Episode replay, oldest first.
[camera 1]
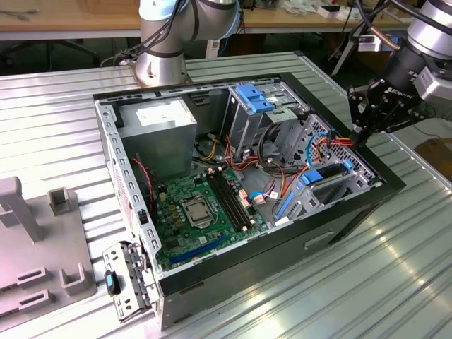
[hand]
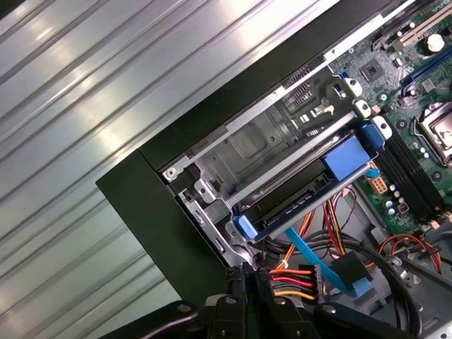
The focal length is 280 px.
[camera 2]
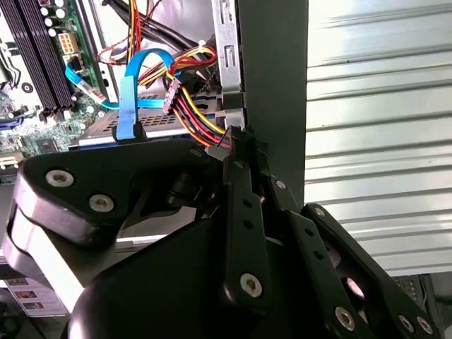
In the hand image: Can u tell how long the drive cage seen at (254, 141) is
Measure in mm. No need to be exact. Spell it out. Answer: One hundred forty millimetres.
